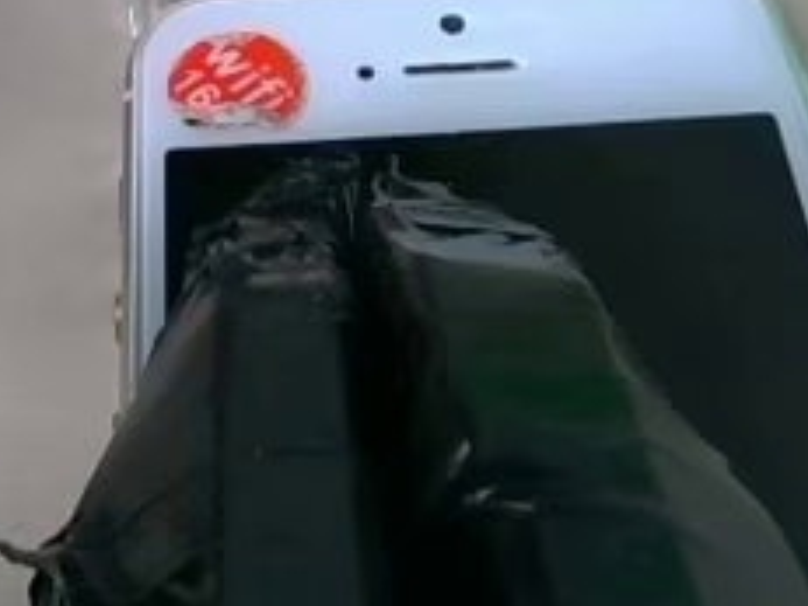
If the left half of the photo were blacked out, could you still see the phone?
Answer: yes
Sharing only one half of the picture, left or right, which half would mostly leave out the phone?
Answer: left
